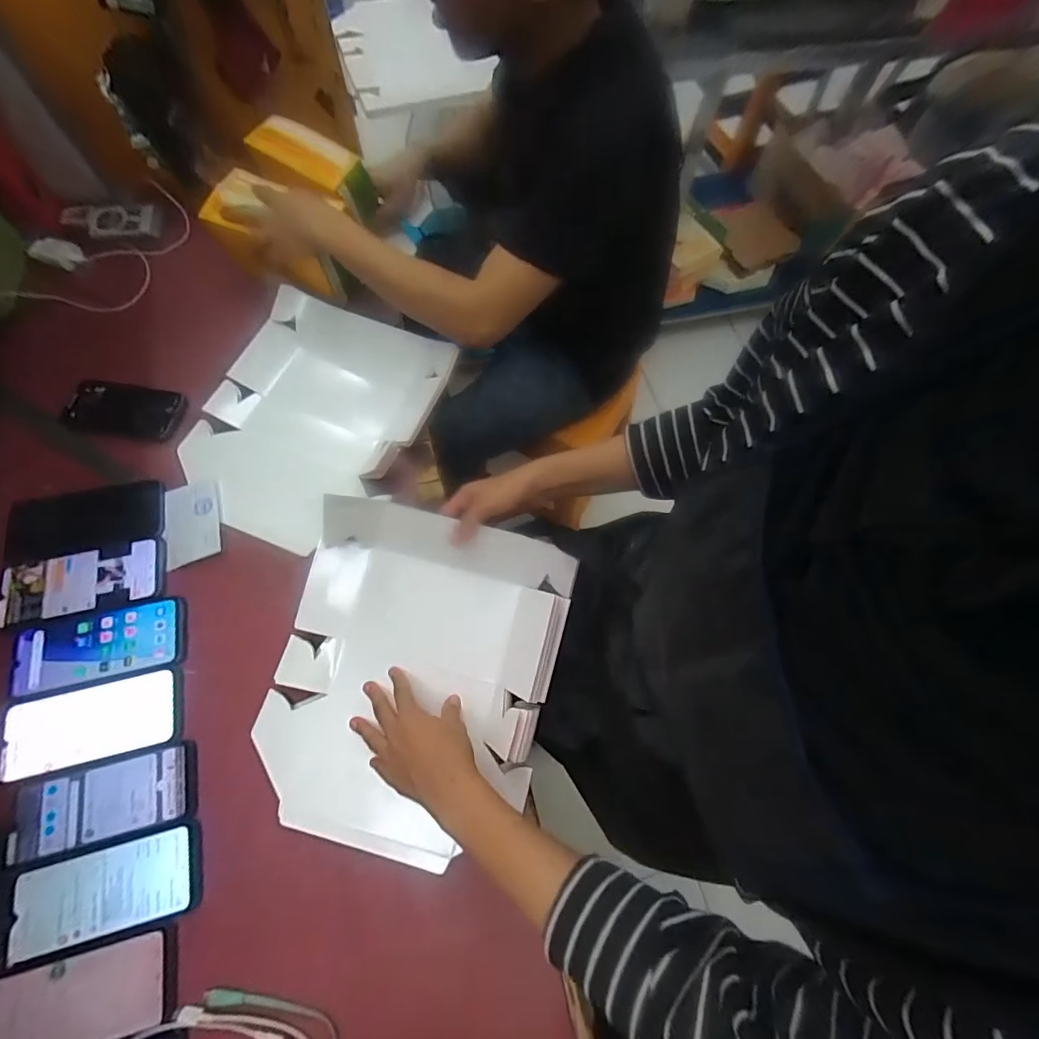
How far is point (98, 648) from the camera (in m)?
0.529
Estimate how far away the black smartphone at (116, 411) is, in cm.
64.5
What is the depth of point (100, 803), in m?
0.476
